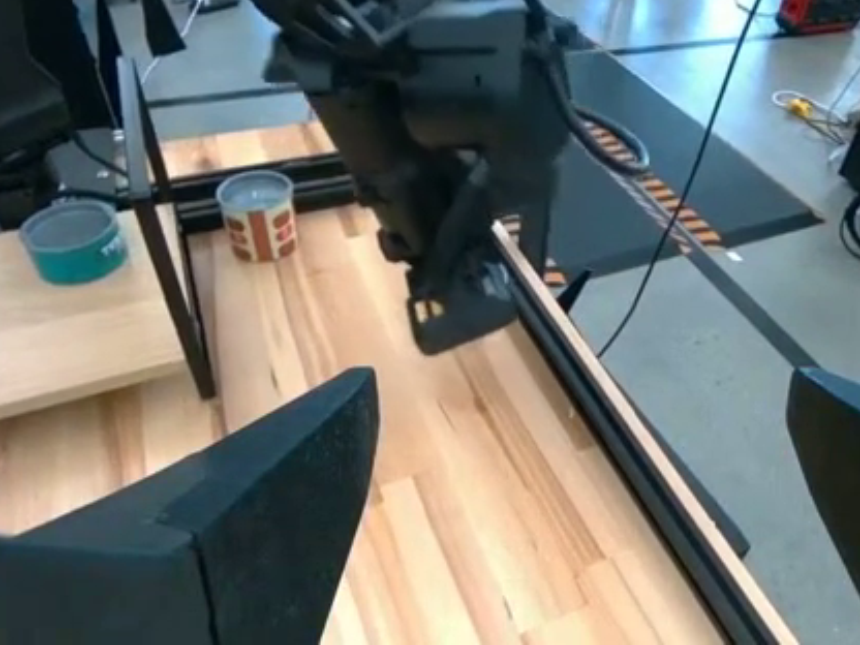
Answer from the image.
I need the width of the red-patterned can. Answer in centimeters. 5.7 centimetres
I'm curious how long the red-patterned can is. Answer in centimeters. 8.3 centimetres
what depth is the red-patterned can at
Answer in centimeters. 60.8 centimetres
